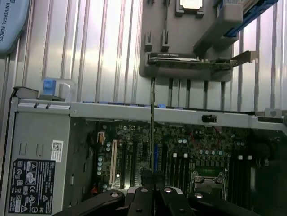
Q: When you look at this picture and think about how far things are from the camera, which would you say is nearer, point (x=217, y=32) or point (x=130, y=74)?
A: Point (x=217, y=32)
Q: Camera distance of the motherboard near (x=188, y=158)?
A: 14.3 in
Q: How far off is point (x=119, y=138) from whoever took this picture?
A: 14.3 in
Q: Can you see whether point (x=140, y=190) or point (x=59, y=42) is farther from the camera?
A: Point (x=59, y=42)
Q: Distance from camera to point (x=149, y=84): does it exceed 20 in?
A: Nope
